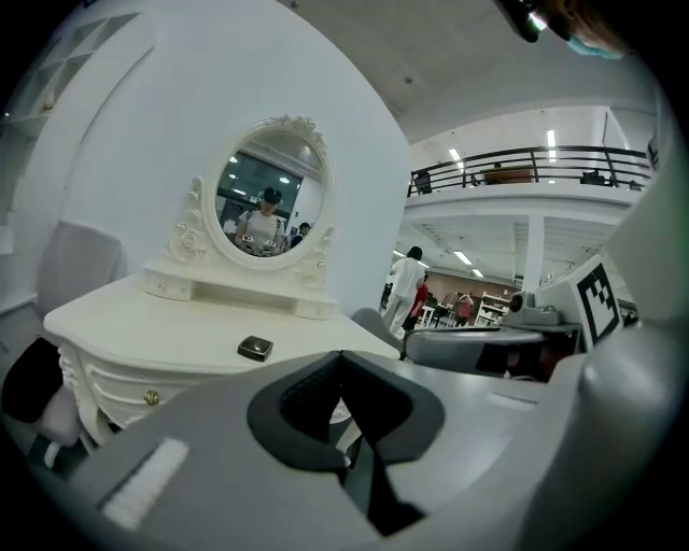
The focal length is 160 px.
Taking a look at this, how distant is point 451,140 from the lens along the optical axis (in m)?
2.52

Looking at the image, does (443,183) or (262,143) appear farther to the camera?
(443,183)

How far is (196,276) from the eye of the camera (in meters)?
0.42

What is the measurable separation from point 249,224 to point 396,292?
232.2 centimetres

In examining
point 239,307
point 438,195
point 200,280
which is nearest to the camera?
point 200,280

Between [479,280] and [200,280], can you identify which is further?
[479,280]

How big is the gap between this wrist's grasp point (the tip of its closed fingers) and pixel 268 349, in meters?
0.30

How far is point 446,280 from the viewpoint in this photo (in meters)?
4.60

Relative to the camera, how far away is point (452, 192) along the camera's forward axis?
8.383 ft

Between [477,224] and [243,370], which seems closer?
[243,370]

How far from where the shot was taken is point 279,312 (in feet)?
2.00

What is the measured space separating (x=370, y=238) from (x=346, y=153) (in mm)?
502

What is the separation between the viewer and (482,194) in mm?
2069

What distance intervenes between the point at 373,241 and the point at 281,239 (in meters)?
0.55

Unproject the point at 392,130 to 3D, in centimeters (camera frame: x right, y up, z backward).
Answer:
(36.6, 104.1, -93.1)

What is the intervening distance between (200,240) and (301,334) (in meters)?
0.50

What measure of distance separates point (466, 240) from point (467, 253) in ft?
2.22

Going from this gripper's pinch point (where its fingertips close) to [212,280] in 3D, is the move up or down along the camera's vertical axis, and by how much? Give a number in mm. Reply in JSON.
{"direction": "up", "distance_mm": 31}

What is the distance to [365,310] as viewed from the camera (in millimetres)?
1005

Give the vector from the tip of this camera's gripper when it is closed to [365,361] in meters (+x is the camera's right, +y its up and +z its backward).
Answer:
(0.006, 0.002, 0.022)

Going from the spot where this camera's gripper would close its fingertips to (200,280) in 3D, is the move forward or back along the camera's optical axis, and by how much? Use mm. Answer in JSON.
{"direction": "forward", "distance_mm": 304}

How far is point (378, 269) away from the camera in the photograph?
3.423 feet

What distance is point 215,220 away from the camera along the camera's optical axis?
19.37 inches

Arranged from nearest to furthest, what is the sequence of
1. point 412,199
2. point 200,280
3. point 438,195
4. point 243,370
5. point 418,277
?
1. point 243,370
2. point 200,280
3. point 418,277
4. point 438,195
5. point 412,199

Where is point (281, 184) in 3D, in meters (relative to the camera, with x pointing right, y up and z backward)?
(-0.267, 0.392, -0.641)

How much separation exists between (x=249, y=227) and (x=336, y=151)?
0.57 meters

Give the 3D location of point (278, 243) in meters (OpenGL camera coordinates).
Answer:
(-0.278, 0.129, -0.674)
